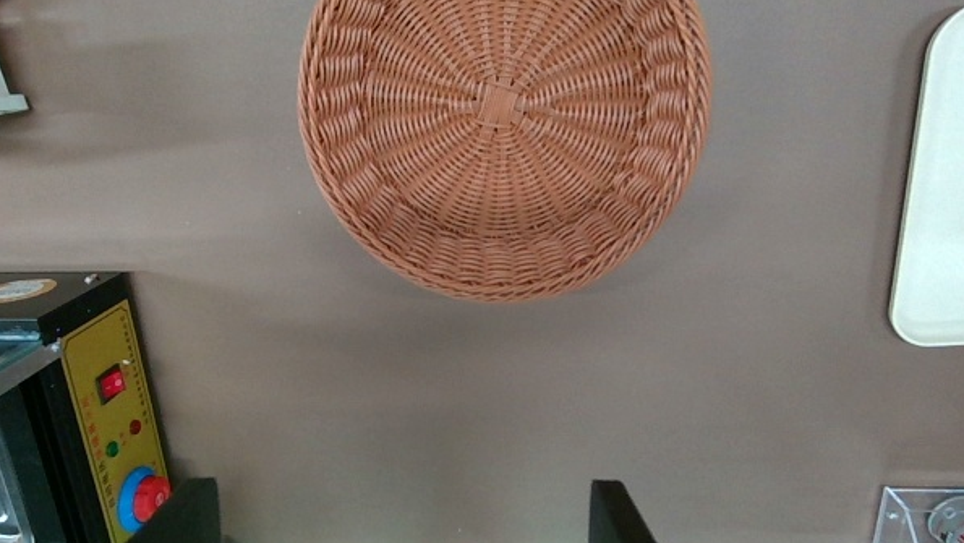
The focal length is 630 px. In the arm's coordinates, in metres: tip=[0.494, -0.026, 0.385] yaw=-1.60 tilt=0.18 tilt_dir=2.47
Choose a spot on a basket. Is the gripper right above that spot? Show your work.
Basket: pixel (504, 93)
Going straight down, the gripper lands at: (488, 212)
Error right in the picture: about 0.012 m
Error up in the picture: about 0.093 m
Picture right, in the arm's axes = (cos(yaw), sin(yaw)) = (cos(-1.60), sin(-1.60)) = (-0.029, -1.000)
Picture up, in the arm's axes = (-sin(yaw), cos(yaw)) = (1.000, -0.029)
Move = error right * picture right + error up * picture up = 0.012 * (-0.029, -1.000) + 0.093 * (1.000, -0.029) = (0.093, -0.015) m
Goal = tip + move = (0.494, -0.026) + (0.093, -0.015) = (0.587, -0.041) m
Length of the move = sqrt(0.093^2 + (-0.015)^2) = 0.094 m
Lined up (within 0.02 m)? 0.094 >= 0.02, so no
